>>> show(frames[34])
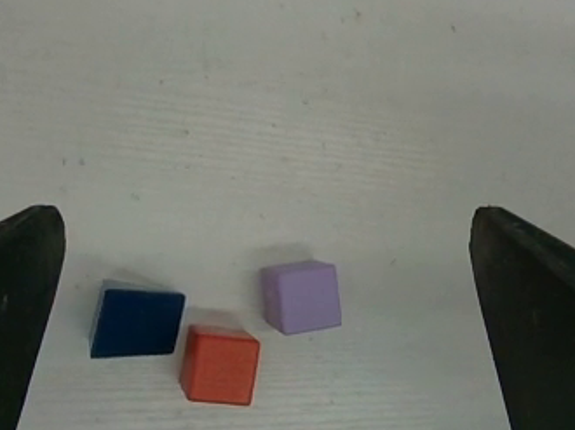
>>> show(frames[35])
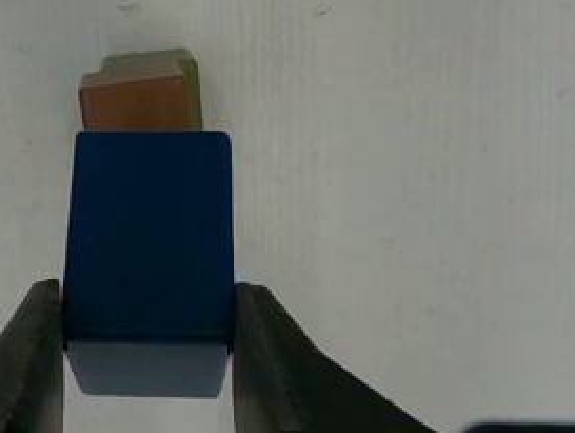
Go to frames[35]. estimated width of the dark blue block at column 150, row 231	1.1 in
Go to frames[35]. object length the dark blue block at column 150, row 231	1.9 in
